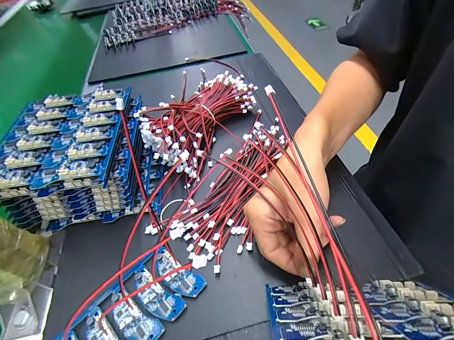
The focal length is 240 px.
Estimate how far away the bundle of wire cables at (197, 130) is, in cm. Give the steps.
Edges: (227, 70), (157, 158)
Physical size ≈ 17.3 cm
Size in pixels = √((227 − 157)² + (158 − 70)²) = 112 px
Distance from the camera = focal length × physical size ÷ size in pixels = 240 × 17.3 ÷ 112 = 37.1 cm
